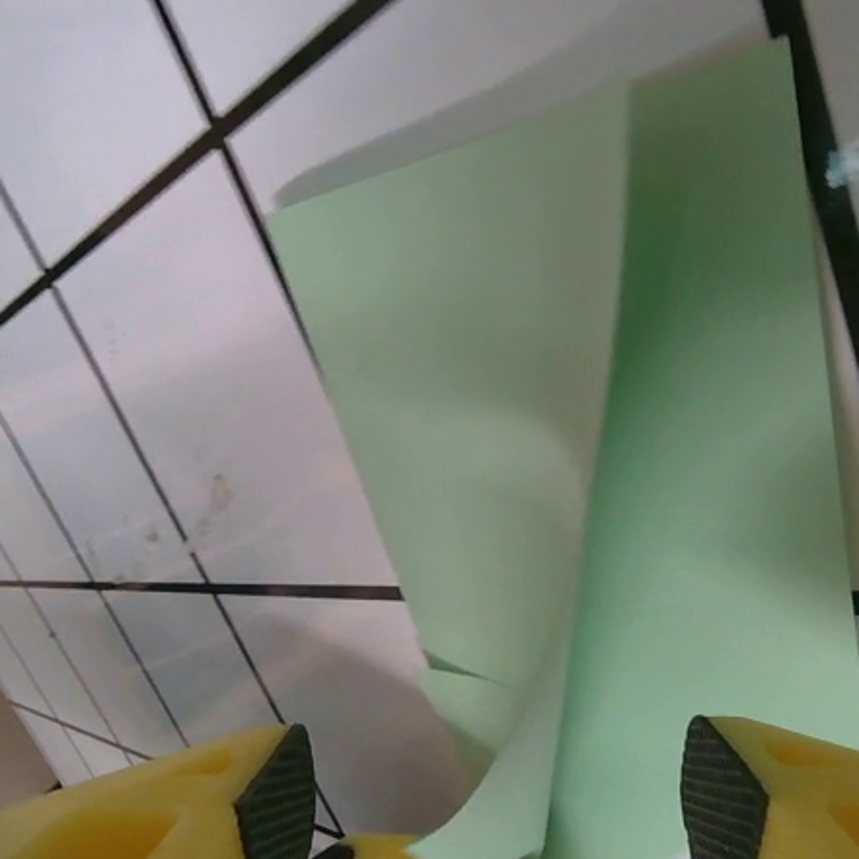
- What is the remaining forward travel for the fingers to reach the paper at (x=637, y=509)? Use centimeters. A rough figure will do. Reply in plain English.
- 4 cm more.
- How far sideways must you move the gripper to be aligned with the paper at (x=637, y=509)? Use centimeters. A rough figure will do. Reply in plain English.
- 2 cm to the right, approximately.
